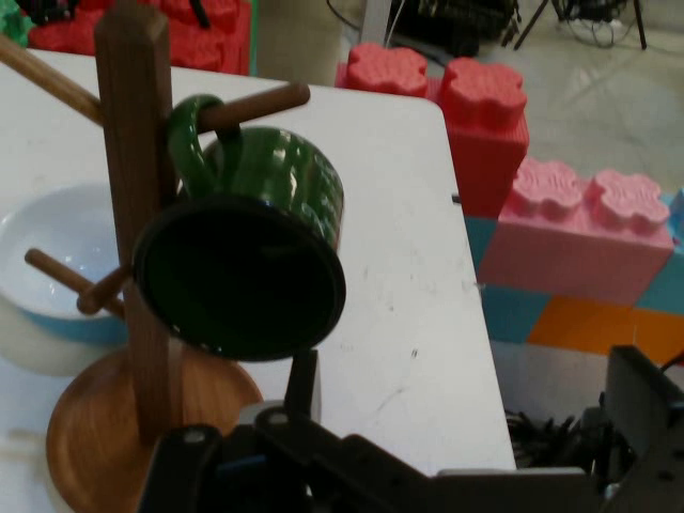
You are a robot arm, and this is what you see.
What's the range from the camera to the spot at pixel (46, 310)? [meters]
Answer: 0.446m.
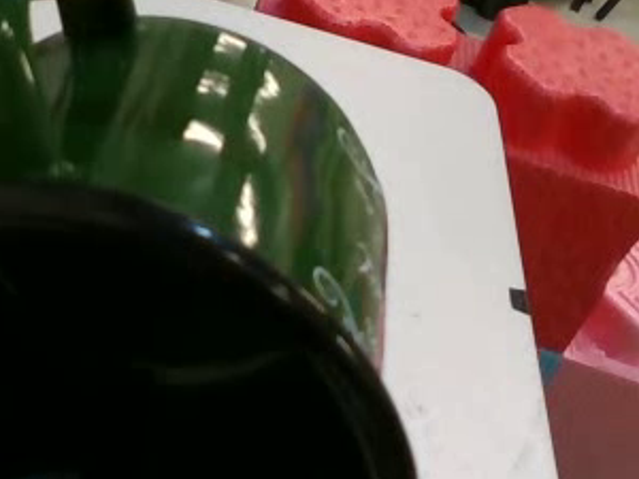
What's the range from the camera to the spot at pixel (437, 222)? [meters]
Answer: 0.646m.
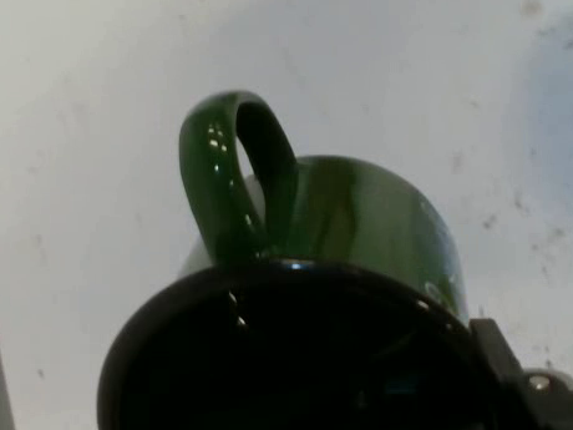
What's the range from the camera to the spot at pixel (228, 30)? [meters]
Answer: 0.419m.
